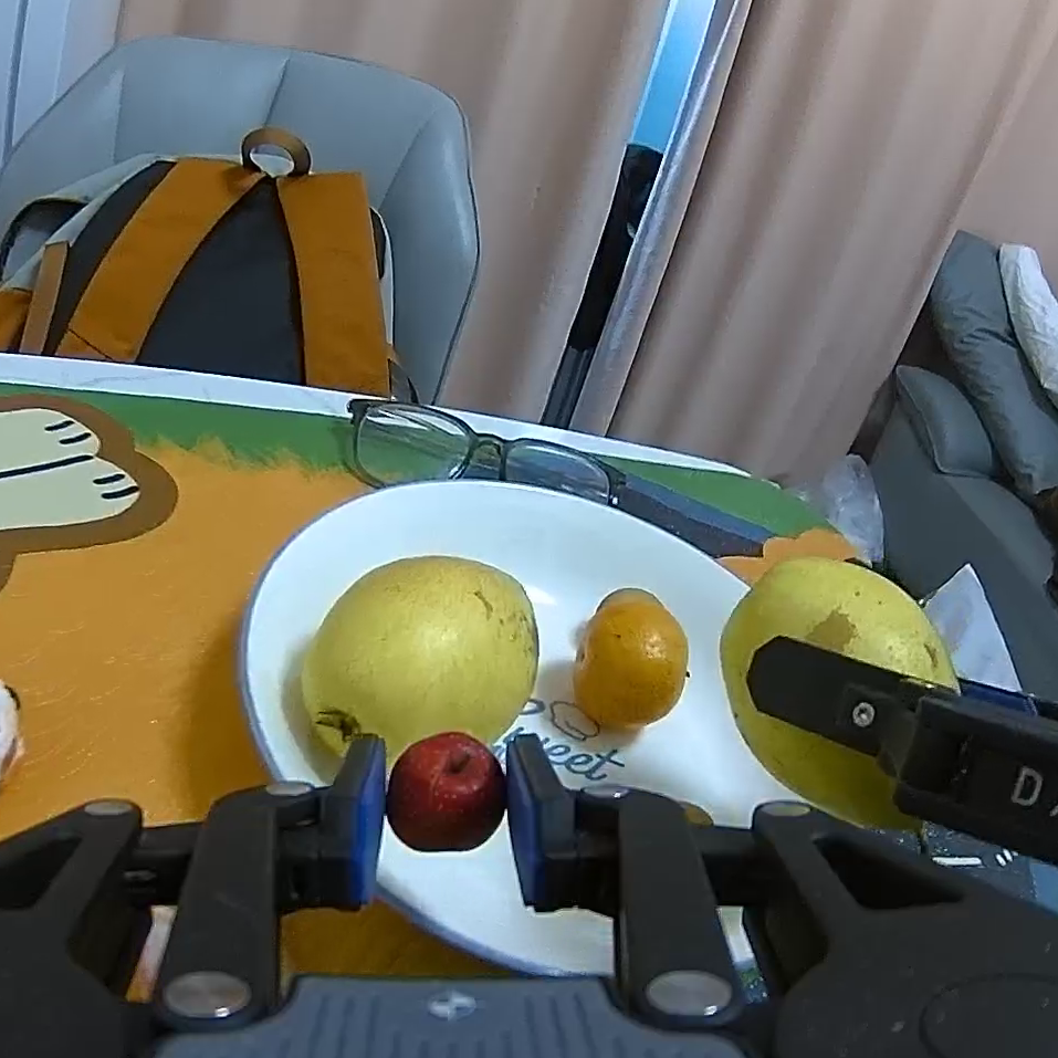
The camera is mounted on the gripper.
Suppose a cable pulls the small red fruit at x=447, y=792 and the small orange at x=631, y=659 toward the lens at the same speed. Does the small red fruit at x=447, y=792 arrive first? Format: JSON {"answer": "yes"}
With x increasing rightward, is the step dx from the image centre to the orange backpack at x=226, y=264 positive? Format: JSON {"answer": "no"}
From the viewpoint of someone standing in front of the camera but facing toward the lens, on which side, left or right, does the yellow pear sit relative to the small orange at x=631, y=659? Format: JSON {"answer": "right"}
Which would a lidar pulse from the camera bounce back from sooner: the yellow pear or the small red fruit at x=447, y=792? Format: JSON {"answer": "the small red fruit"}
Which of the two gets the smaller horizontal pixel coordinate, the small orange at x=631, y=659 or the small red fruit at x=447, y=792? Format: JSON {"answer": "the small red fruit"}
